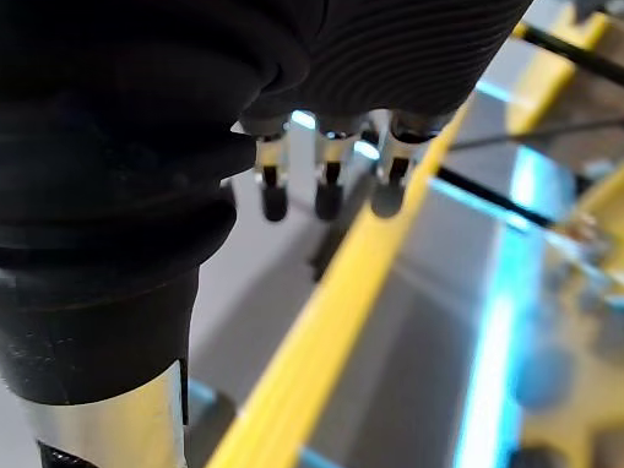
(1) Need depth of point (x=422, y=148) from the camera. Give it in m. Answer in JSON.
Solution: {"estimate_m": 0.143}
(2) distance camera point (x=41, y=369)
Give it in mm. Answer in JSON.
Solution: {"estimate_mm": 63}
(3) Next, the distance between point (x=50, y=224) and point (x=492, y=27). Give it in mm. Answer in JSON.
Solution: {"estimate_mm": 89}
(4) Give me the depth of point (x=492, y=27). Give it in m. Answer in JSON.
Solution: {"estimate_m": 0.080}
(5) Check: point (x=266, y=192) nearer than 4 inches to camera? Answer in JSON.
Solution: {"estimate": false}
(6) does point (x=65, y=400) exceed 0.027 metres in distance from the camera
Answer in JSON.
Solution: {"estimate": true}
